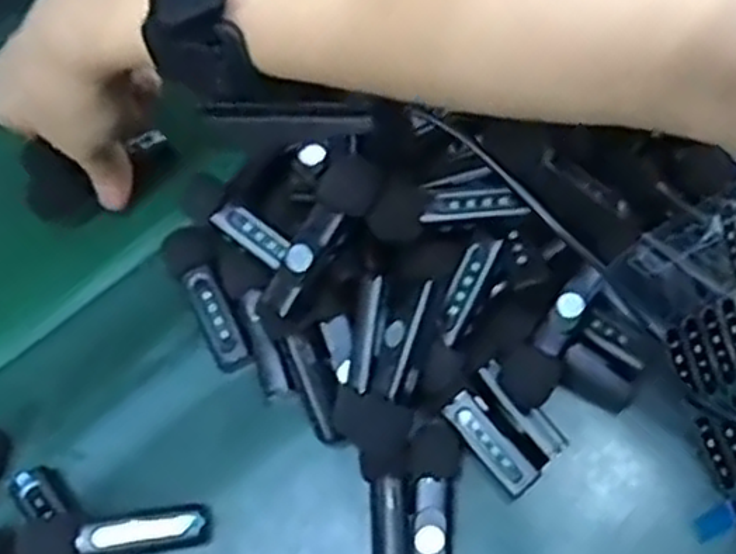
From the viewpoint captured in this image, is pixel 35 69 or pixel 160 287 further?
pixel 160 287

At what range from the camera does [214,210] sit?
1.255 feet

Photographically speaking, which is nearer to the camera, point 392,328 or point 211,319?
point 392,328

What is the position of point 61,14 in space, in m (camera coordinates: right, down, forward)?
(-0.102, -0.088, 0.316)

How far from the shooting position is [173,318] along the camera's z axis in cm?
39.7

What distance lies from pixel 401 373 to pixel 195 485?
0.107 m

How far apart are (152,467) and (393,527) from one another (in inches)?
4.08

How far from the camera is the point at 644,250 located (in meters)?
0.365

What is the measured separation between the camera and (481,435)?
0.355m

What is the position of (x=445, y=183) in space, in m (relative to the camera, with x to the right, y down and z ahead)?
(0.030, -0.036, 0.349)

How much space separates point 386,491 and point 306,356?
0.060m

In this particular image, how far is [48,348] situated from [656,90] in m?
0.279

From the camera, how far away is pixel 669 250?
1.198 ft

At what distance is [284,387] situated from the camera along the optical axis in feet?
1.226

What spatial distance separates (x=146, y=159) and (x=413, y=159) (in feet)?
0.446

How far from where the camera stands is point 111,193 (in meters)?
0.407

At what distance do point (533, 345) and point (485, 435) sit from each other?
0.041 metres

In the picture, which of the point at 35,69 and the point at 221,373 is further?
the point at 221,373

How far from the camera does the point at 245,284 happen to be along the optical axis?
0.384 meters

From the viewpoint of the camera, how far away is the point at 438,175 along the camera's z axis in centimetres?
35.2

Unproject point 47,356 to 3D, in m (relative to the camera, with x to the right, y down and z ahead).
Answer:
(-0.133, 0.033, 0.399)
